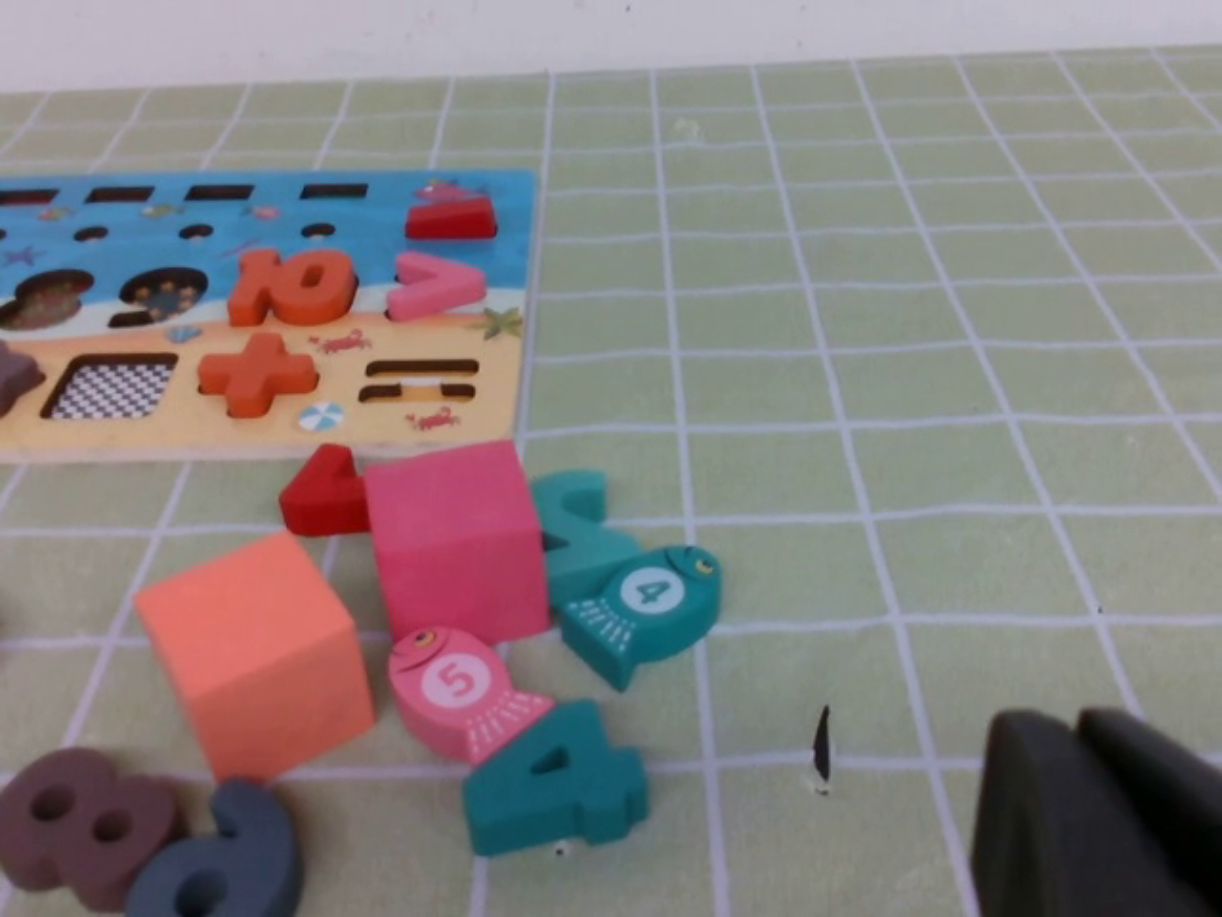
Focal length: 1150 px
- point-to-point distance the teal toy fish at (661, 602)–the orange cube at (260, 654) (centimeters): 9.5
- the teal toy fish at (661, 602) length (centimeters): 4.2
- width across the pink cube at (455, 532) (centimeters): 3.7
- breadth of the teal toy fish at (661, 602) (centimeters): 2.5
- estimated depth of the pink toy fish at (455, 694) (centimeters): 25.8
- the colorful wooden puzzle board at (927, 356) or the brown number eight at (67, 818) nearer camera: brown number eight
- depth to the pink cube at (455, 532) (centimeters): 26.3
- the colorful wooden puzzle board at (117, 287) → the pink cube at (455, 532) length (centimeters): 22.2
